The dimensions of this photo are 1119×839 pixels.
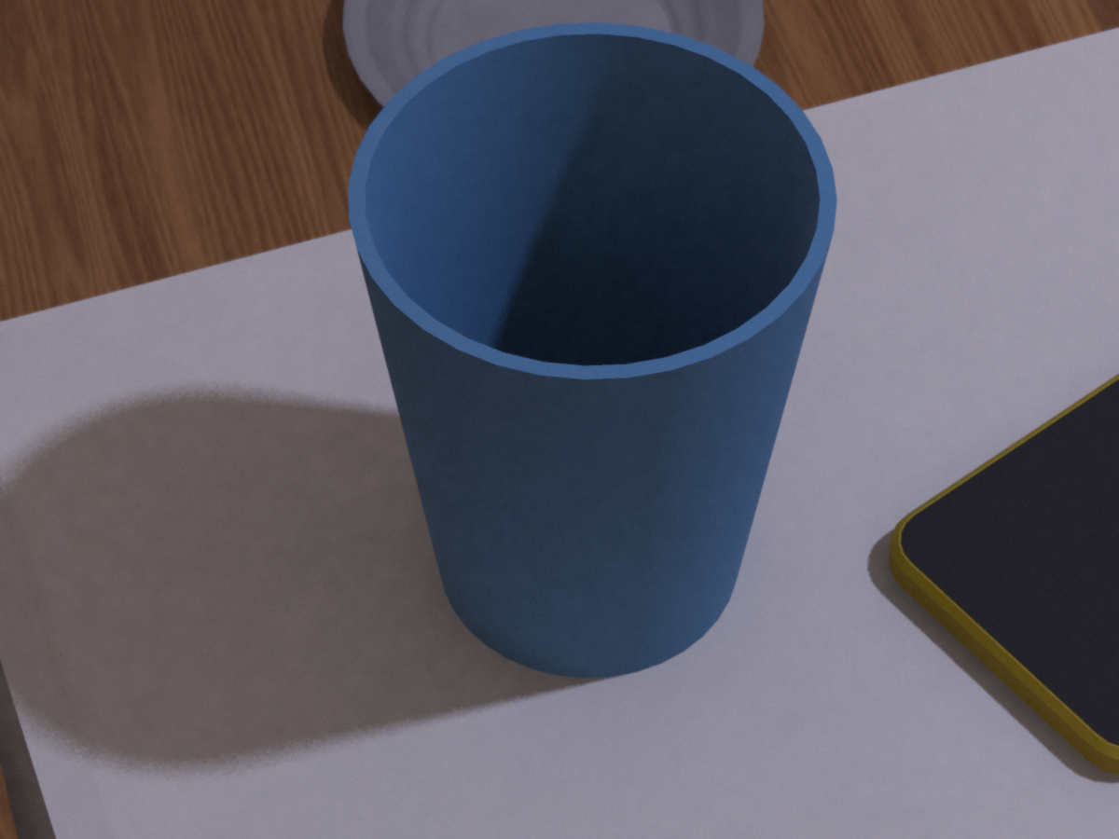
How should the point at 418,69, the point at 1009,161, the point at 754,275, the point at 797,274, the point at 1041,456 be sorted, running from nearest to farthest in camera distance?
the point at 797,274
the point at 754,275
the point at 1041,456
the point at 1009,161
the point at 418,69

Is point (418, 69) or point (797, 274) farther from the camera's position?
point (418, 69)

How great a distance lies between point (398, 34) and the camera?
1.446 meters

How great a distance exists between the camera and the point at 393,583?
0.668 m

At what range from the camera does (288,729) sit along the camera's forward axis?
2.118 ft

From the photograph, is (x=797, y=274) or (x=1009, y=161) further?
(x=1009, y=161)

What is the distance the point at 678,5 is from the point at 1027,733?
2.802 feet

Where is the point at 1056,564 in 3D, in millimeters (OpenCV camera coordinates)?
(98, 29, 661)

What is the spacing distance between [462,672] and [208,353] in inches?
3.89

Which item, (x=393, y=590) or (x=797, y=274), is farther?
(x=393, y=590)

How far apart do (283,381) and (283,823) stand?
109 millimetres

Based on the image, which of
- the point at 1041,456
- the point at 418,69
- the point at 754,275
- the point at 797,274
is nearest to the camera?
the point at 797,274

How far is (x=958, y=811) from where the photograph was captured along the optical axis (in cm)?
63.4

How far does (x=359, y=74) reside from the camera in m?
1.419

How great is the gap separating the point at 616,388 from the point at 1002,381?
159mm

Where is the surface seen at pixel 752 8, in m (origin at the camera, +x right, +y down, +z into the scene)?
(0.083, -0.177, 1.445)

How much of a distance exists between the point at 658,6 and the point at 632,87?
0.852 meters

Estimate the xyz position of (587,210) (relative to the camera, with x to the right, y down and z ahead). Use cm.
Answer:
(0.5, -4.0, 64.5)

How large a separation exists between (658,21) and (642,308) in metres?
0.816

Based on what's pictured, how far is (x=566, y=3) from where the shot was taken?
1.468 m

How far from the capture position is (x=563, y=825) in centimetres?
63.2

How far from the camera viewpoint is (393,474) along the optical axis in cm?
68.6

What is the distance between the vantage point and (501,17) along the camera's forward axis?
4.799 ft
